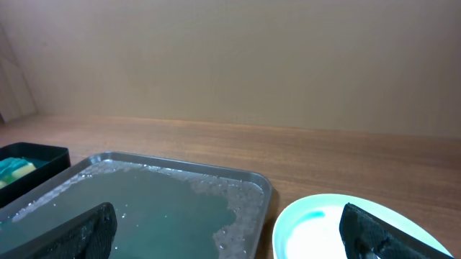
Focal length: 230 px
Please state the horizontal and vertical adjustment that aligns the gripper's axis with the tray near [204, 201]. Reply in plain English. In the gripper frame, pointing the fingers straight at the tray near [204, 201] calls for a shift of 4.1cm left and 19.3cm down.
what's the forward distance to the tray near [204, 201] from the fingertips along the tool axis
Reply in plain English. For the fingertips to be even with the tray near [204, 201], the arm must advance 22.3cm.
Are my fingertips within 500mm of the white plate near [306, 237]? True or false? True
